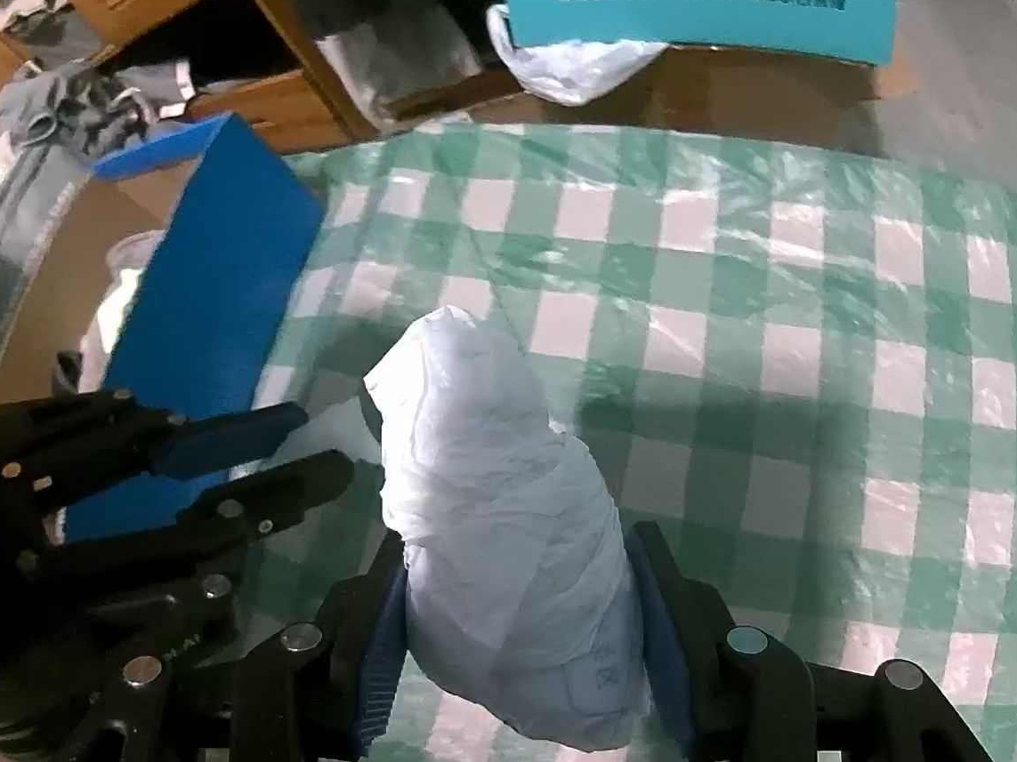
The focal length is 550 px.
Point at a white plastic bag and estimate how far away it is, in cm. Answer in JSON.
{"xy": [524, 607], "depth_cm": 8.7}
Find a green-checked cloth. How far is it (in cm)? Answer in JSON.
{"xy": [914, 411], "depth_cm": 22.1}
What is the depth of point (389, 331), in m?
0.298
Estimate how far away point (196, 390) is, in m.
0.273
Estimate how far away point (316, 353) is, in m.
0.302
